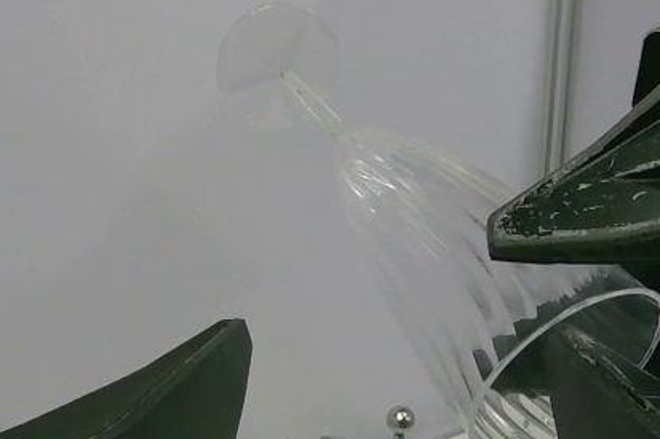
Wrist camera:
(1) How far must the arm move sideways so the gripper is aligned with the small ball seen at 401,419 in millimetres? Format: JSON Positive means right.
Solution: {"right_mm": 4}
